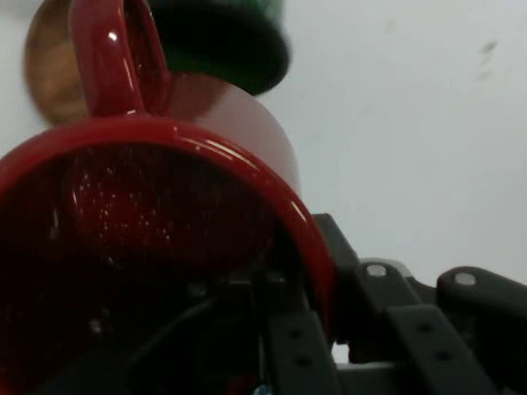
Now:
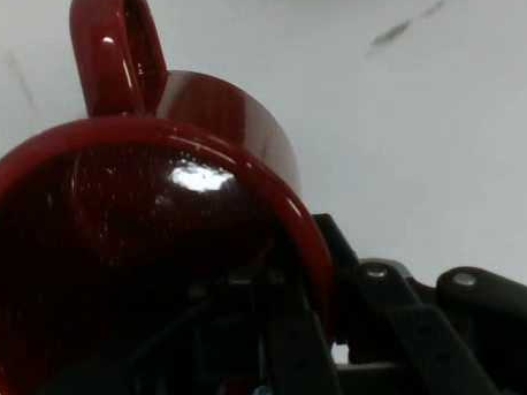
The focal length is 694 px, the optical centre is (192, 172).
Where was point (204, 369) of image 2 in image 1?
moved
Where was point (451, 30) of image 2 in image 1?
hidden
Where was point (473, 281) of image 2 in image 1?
on the gripper
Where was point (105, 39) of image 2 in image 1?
moved
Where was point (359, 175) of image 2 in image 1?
hidden
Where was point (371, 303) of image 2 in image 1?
on the gripper
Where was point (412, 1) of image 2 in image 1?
hidden
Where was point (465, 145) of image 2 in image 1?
hidden
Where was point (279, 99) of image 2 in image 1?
hidden
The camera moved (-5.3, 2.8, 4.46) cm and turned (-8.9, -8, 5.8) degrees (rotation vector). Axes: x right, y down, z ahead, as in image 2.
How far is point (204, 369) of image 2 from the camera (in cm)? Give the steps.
Same point in image 1: it moved, so can't triangulate
Depth by eye ~ 14.6 cm
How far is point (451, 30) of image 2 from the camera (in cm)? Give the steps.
Same point in image 1: hidden, so can't triangulate
Depth by eye ~ 35.7 cm
